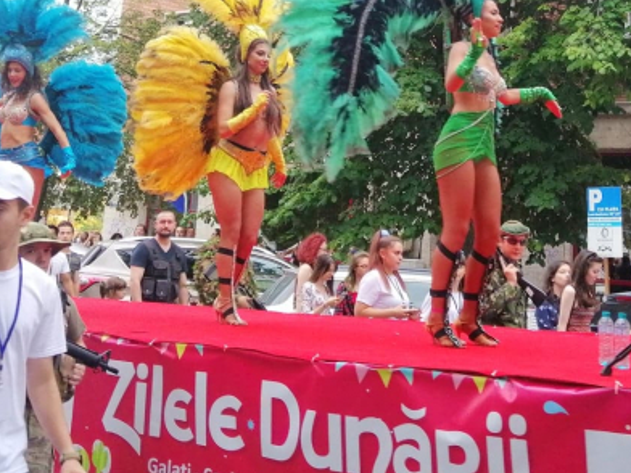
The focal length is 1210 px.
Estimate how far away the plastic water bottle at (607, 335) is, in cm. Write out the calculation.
Edges: (604, 310), (607, 364)
Actual span ≈ 23.1 cm
Span in the image = √((607 - 604)² + (364 - 310)²) = 54 px
Distance from the camera = focal length · actual span / span in the image = 1210 · 23.1 / 54 = 517.6 cm
